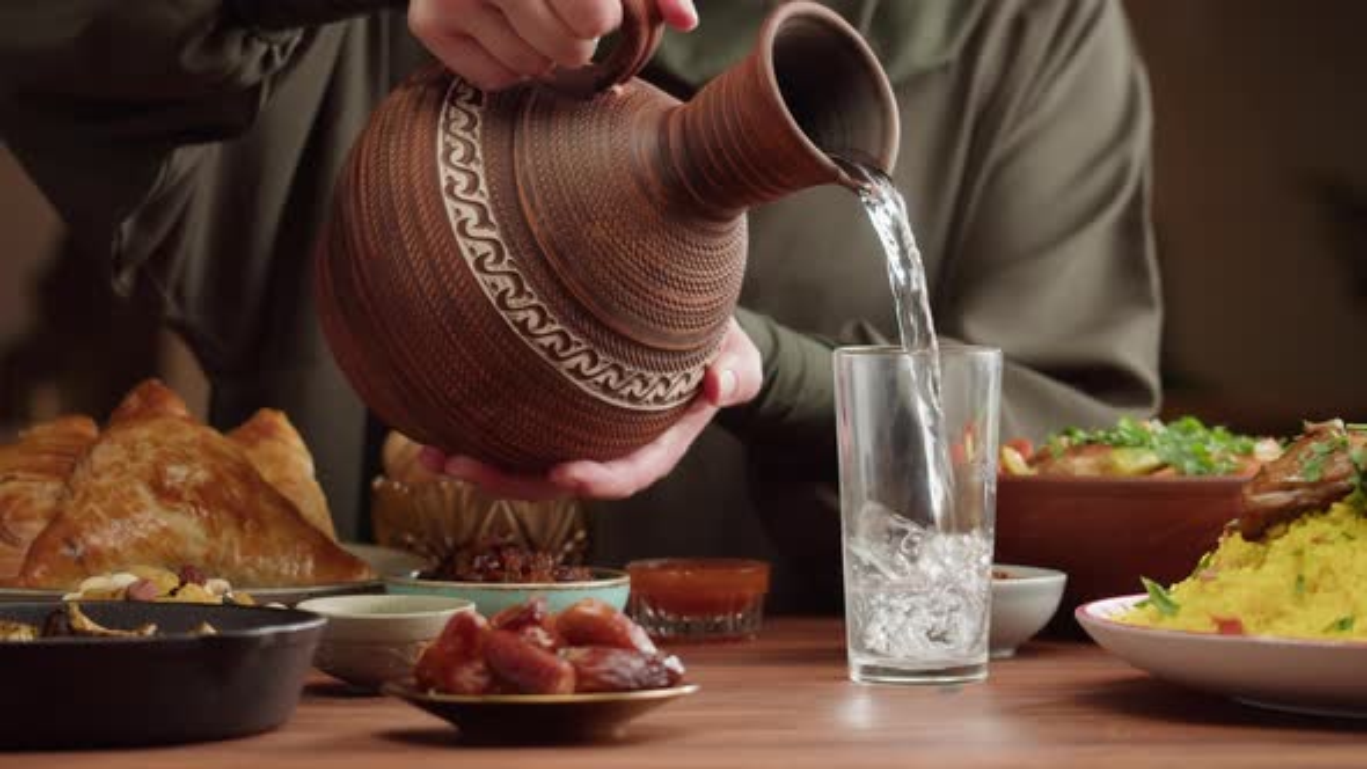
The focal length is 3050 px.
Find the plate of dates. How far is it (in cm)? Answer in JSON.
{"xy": [543, 675], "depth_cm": 123.9}
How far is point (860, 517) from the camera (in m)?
1.391
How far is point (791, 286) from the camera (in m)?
2.155
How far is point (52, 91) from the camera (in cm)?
185.6
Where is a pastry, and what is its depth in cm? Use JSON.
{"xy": [186, 506], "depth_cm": 158.7}
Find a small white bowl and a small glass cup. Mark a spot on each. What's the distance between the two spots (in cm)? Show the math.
Small white bowl: pixel (378, 633), depth ≈ 137.2 cm
Small glass cup: pixel (918, 510), depth ≈ 138.2 cm
Offset across the image ≈ 24.9 cm
Depth offset = 138.2 − 137.2 = 1.0 cm
Distance = √(offset across the image² + depth offset²) = √(24.9² + 1.0²) = 24.9 cm
